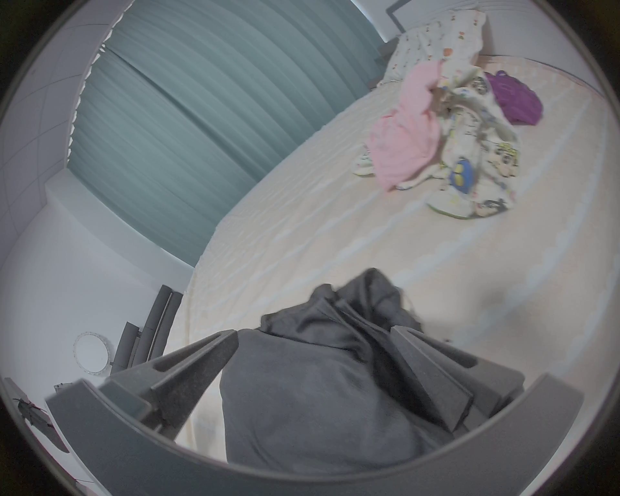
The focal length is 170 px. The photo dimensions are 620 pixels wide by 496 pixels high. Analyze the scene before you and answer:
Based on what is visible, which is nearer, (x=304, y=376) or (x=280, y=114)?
(x=304, y=376)

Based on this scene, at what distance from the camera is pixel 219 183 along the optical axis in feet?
4.74

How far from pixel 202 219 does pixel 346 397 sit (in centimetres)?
206.8

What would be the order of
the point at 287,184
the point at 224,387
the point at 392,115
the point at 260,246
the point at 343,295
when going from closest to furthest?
the point at 343,295 < the point at 224,387 < the point at 392,115 < the point at 260,246 < the point at 287,184

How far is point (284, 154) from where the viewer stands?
134.4 centimetres

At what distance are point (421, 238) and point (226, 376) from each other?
0.35 meters

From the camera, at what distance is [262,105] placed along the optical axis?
103.8cm

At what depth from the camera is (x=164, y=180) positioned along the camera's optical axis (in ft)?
4.29

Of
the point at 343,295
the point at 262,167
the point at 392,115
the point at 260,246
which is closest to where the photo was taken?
the point at 343,295

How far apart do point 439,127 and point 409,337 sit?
256mm

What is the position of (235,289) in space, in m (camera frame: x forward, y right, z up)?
(0.406, -0.190, -0.104)

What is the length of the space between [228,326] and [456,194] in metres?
0.45

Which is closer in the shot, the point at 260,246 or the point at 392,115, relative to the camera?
the point at 392,115

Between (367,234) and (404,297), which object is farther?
(367,234)

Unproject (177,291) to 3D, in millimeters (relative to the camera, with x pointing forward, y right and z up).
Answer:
(1857, -1779, -567)

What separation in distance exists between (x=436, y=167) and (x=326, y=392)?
300mm

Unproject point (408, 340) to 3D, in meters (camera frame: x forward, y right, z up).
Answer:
(0.068, 0.048, -0.045)

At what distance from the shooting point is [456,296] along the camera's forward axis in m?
0.12

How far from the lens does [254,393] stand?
170mm

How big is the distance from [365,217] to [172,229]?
2323mm

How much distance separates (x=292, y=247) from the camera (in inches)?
13.30

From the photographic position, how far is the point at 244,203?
1039 mm

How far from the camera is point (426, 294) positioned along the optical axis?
0.14 meters
